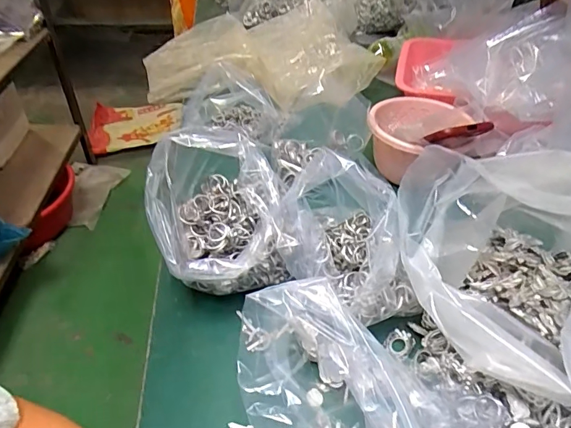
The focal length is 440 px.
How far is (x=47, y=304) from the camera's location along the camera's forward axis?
50.76 inches

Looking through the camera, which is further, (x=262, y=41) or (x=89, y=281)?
(x=89, y=281)

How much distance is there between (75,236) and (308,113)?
3.680 feet

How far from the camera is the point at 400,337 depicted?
44.0cm

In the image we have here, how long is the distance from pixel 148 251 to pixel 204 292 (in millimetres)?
1157

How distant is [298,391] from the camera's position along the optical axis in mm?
359

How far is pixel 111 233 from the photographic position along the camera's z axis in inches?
63.35

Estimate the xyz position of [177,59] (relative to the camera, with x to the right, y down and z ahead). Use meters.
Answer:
(-0.233, -0.332, 0.926)

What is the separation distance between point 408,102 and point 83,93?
1.887m

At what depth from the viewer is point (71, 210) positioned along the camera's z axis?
5.167 ft

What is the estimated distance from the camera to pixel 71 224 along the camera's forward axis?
60.67 inches

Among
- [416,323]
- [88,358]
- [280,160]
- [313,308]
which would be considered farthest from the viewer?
[88,358]

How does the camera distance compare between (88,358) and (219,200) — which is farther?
(88,358)

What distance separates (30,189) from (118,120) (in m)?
0.719

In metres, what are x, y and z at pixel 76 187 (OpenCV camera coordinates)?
(-0.804, -0.103, 1.664)

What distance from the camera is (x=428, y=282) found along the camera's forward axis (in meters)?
0.382

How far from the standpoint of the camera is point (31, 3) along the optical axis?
4.117 ft

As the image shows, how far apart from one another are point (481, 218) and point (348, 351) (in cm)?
18.5

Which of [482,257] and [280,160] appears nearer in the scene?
[482,257]

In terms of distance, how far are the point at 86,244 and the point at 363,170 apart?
1.325 m

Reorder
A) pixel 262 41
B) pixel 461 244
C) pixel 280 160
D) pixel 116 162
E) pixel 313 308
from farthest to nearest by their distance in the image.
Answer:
pixel 116 162 → pixel 262 41 → pixel 280 160 → pixel 461 244 → pixel 313 308

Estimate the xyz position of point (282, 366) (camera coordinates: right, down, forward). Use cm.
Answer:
(-0.2, 12.6, 36.5)

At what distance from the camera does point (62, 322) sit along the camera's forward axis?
125.5cm
